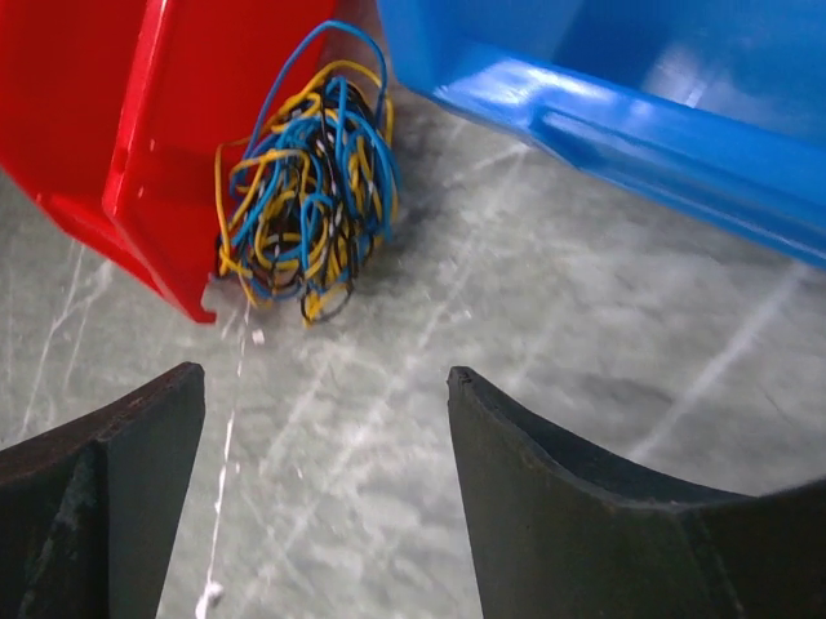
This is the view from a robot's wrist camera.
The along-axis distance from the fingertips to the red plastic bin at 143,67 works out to 8 cm.
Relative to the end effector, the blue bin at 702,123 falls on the right.
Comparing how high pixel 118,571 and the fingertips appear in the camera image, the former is lower.
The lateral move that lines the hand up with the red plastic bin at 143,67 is 5 cm to the left.
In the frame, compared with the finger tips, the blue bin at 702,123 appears higher.
